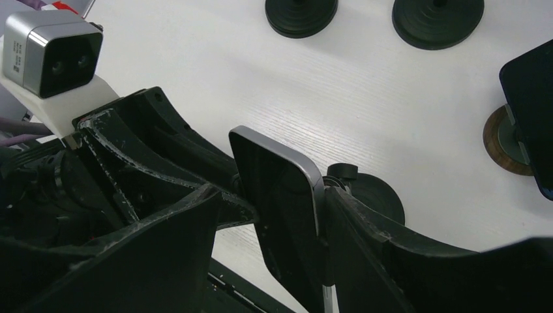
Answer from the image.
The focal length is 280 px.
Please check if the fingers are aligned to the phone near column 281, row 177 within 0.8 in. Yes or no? Yes.
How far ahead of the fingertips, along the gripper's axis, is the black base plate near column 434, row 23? 29.2 cm forward.
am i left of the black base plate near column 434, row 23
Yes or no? Yes.
